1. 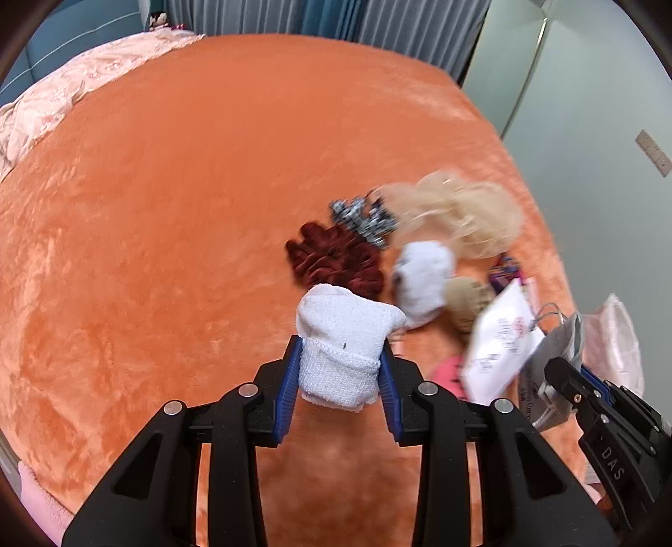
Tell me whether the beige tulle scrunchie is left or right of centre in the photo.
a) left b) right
b
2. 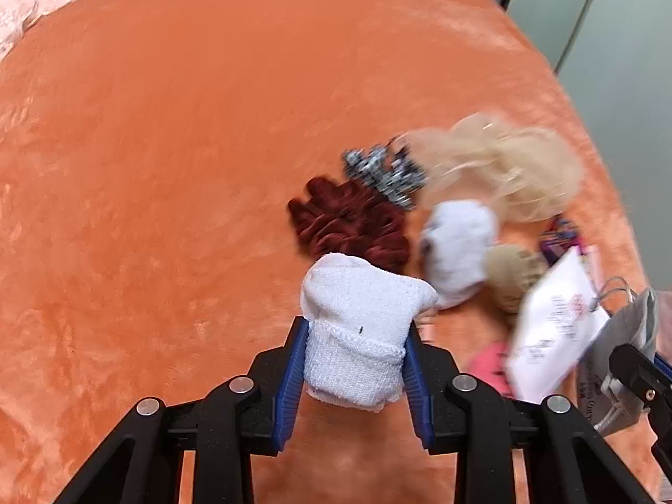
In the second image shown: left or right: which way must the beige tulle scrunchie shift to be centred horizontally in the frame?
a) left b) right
a
